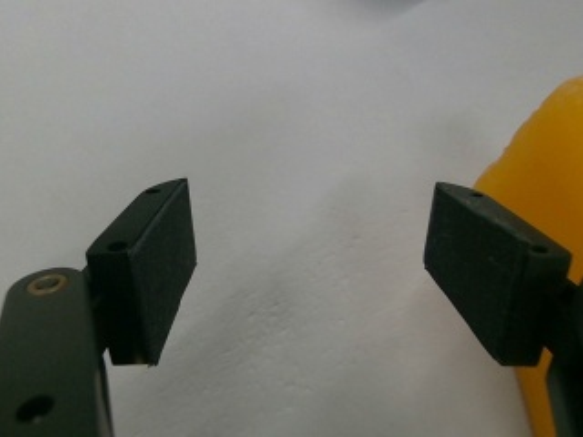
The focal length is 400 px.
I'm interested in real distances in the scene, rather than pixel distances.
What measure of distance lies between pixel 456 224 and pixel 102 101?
0.534 ft

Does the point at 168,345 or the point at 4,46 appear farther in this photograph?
the point at 4,46

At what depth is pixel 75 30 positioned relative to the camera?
200 millimetres

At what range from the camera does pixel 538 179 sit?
0.379ft

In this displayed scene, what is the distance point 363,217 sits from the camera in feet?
0.525

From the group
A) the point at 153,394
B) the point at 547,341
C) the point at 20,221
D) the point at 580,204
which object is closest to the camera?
the point at 547,341

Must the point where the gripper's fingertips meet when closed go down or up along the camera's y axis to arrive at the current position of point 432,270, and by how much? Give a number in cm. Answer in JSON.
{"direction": "down", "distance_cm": 1.8}

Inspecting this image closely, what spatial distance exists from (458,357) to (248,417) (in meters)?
0.074

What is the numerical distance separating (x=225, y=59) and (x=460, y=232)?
0.149 meters

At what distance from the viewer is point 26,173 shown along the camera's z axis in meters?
0.162

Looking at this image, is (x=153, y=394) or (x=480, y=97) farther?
(x=480, y=97)

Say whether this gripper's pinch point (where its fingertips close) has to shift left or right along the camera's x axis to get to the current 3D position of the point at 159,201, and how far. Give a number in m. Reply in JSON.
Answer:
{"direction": "left", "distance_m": 0.034}

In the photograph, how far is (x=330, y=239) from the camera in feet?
0.510

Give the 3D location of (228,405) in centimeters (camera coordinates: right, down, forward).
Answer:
(-2.1, 6.1, 12.8)

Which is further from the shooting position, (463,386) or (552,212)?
(463,386)

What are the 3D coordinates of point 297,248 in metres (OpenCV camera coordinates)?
(0.002, 0.012, 0.153)

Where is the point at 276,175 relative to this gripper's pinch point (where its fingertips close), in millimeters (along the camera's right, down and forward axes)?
(-9, -13, 59)

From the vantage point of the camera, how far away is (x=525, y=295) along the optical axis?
0.249 feet

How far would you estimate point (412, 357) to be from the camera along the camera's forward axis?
0.137 metres

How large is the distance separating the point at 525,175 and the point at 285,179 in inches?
3.43

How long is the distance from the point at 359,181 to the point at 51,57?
162 mm

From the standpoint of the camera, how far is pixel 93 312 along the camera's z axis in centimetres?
6.8

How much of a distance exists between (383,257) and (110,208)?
11.0 centimetres

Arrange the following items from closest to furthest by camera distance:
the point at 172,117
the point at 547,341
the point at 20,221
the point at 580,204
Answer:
the point at 547,341, the point at 580,204, the point at 20,221, the point at 172,117

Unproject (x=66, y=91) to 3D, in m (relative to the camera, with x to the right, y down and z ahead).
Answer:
(-0.105, -0.059, 0.182)

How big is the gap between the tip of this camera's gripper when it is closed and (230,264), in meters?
0.053

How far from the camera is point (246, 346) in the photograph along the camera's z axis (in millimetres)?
136
